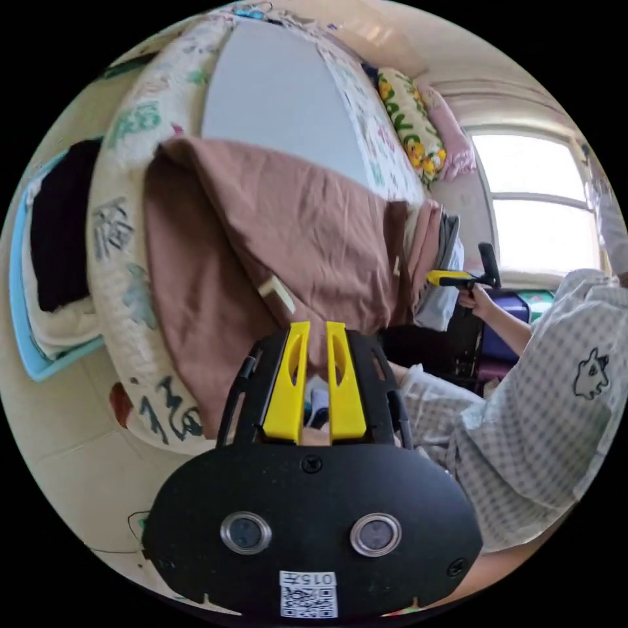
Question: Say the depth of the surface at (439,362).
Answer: Approx. 930 mm.

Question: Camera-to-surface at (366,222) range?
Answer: Approx. 297 mm.

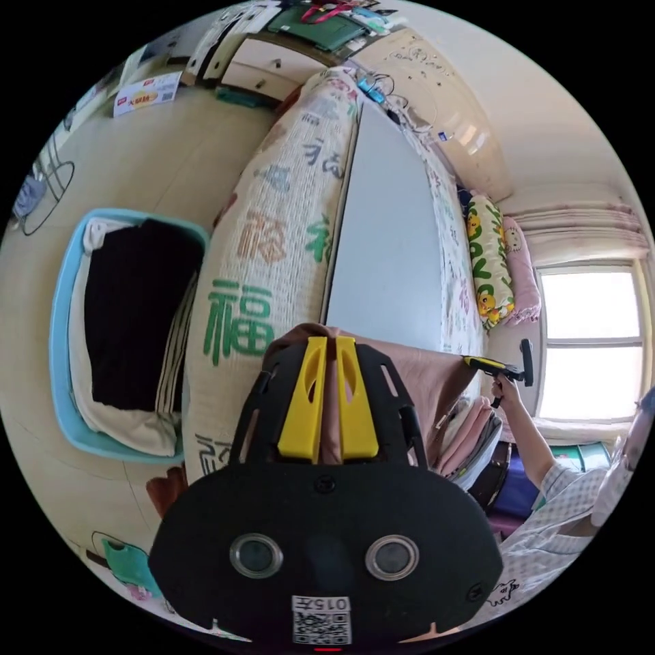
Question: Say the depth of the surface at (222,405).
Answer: Approx. 173 mm.

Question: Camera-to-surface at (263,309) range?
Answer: Approx. 201 mm.

